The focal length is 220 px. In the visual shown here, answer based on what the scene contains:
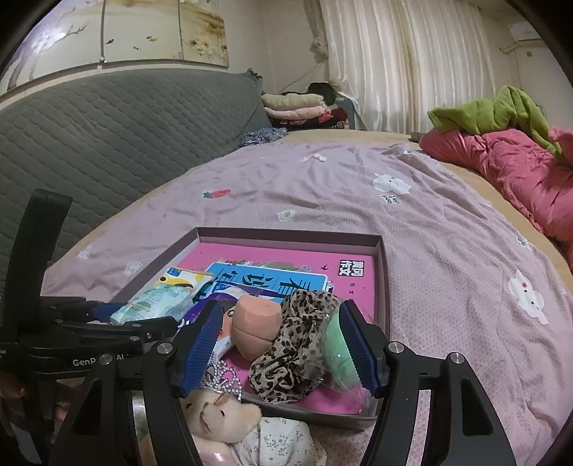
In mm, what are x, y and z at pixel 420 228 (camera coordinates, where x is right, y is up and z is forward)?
(216, 26, 298)

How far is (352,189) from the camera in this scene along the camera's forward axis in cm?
45.0

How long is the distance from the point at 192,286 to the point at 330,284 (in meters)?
0.164

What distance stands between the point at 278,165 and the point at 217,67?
54.53 inches

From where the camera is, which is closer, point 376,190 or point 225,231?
point 225,231

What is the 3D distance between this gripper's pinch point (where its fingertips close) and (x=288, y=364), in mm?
51

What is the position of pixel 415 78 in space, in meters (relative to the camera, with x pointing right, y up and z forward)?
(1.479, 1.863, 1.590)

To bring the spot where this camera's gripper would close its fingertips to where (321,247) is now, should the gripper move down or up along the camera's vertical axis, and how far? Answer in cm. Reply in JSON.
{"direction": "up", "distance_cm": 3.4}

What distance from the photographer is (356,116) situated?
7.089 feet

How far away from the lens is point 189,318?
0.617 ft

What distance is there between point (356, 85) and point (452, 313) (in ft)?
8.839

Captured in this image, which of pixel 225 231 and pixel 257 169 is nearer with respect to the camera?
pixel 225 231

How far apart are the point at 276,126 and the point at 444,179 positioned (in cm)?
155.2

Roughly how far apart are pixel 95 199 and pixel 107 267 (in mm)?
380

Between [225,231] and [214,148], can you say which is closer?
[225,231]

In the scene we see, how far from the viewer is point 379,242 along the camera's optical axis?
26.8 centimetres

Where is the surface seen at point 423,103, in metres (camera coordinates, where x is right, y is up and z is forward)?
(1.603, 1.616, 1.750)

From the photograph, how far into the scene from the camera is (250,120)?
1.345 m

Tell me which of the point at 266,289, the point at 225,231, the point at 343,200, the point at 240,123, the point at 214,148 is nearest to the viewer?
the point at 266,289

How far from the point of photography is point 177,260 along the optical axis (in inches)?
12.59

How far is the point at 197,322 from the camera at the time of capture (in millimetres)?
93

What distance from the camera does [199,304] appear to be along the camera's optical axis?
0.204 m

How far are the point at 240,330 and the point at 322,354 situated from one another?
6.3 centimetres

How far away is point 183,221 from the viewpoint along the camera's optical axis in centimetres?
43.2

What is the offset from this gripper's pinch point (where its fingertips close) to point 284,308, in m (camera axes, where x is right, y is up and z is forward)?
(0.001, -0.018, 0.056)

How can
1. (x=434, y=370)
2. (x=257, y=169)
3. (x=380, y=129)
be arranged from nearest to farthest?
1. (x=434, y=370)
2. (x=257, y=169)
3. (x=380, y=129)

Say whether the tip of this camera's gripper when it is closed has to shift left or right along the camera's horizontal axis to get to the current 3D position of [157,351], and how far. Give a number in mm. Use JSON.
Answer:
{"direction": "left", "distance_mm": 49}
